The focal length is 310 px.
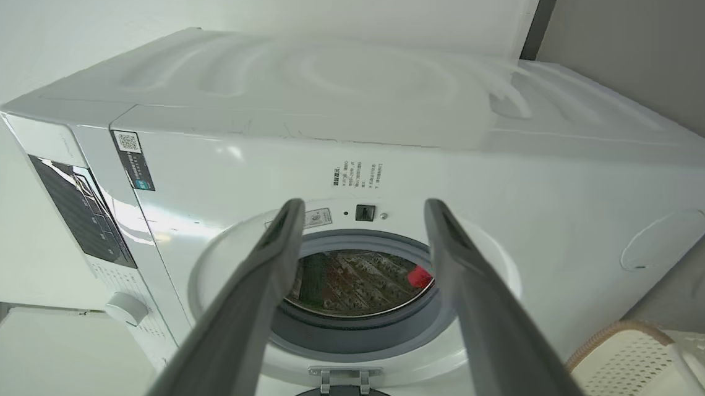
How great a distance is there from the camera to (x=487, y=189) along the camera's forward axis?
0.320 metres

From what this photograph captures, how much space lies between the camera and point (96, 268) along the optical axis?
41.9 centimetres

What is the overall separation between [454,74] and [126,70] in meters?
0.504

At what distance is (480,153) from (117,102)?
37.0 cm

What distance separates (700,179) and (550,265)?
0.622 ft

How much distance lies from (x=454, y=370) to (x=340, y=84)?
1.810 feet

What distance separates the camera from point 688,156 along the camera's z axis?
1.094 feet

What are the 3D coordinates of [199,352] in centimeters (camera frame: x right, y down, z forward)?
(-3.1, 3.2, 6.4)

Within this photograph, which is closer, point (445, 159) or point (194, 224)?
point (445, 159)

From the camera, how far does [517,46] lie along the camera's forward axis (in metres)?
0.783

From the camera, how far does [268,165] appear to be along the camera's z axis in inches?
11.79

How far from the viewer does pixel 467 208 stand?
13.19 inches

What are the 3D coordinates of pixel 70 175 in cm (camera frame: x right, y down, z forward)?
(-29.6, -2.4, 31.8)

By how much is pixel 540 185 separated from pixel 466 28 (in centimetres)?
62.1

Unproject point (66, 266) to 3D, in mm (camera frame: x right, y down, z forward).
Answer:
(-1120, 269, 1192)

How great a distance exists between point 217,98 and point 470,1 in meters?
0.692

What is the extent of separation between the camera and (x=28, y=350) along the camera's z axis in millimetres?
1178

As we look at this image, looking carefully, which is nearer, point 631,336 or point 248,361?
point 248,361

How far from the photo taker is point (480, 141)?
0.313 meters

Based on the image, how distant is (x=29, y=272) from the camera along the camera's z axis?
3.999 ft

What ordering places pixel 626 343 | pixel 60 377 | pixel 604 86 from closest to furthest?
pixel 626 343, pixel 604 86, pixel 60 377

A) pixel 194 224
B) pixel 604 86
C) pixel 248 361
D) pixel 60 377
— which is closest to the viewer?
pixel 248 361
